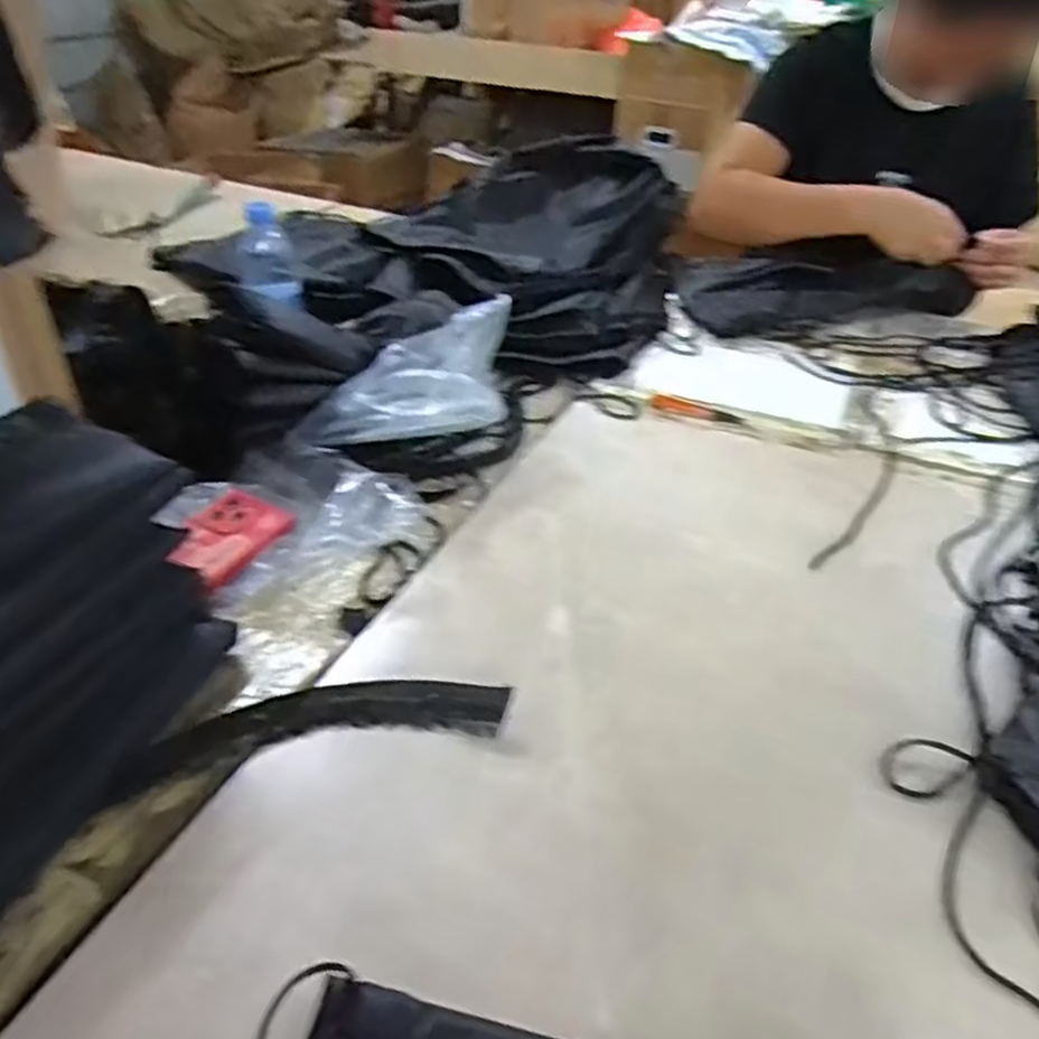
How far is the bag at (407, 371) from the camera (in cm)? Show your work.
Edges: (297, 432), (505, 331)
True size ≈ 22.0 cm
Apparent size = √((505 - 297)² + (432 - 331)²) = 231 px
Focal length ≈ 820 px
Distance from the camera = focal length · true size / apparent size = 820 · 22.0 / 231 = 78.1 cm
